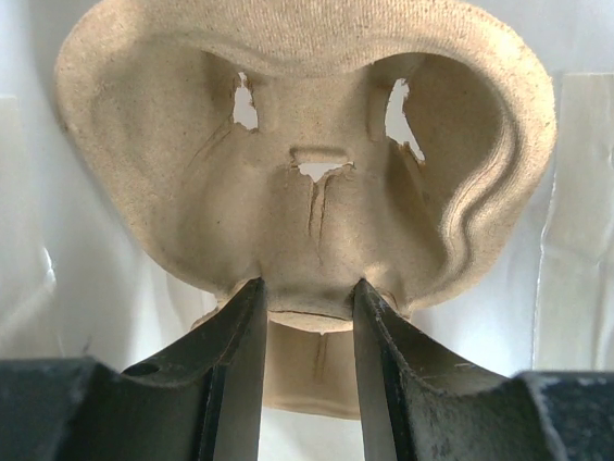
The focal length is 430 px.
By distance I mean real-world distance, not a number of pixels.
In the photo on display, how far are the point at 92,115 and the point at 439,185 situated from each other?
0.297 feet

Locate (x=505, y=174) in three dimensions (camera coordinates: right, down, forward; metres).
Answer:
(0.049, -0.014, 0.104)

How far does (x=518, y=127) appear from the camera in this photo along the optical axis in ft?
0.308

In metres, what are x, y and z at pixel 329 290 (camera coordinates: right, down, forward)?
(0.008, 0.020, 0.142)

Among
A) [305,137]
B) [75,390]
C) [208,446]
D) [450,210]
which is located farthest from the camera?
[305,137]

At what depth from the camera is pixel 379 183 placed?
0.459 ft

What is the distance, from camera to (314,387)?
6.86 inches

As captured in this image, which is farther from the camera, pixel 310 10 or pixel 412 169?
pixel 412 169

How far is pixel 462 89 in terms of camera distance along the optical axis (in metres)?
0.103

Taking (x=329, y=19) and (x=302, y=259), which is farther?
(x=302, y=259)

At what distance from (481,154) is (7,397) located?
10.2 cm

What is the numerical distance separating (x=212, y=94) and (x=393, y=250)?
0.073 m

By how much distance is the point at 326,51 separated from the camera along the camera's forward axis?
88mm

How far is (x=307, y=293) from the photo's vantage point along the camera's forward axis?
142 millimetres

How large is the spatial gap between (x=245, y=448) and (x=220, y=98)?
9.3 centimetres

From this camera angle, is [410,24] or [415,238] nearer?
[410,24]

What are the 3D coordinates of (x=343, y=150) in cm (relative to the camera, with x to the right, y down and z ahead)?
(1.2, -2.6, 13.8)

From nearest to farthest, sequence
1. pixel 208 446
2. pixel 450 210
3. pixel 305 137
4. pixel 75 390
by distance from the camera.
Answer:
pixel 75 390
pixel 208 446
pixel 450 210
pixel 305 137

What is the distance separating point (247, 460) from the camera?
0.320 feet

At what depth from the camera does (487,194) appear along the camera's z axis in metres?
0.110

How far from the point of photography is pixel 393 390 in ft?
0.244

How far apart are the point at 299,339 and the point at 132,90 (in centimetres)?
10.9

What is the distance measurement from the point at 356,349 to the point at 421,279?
0.030 m
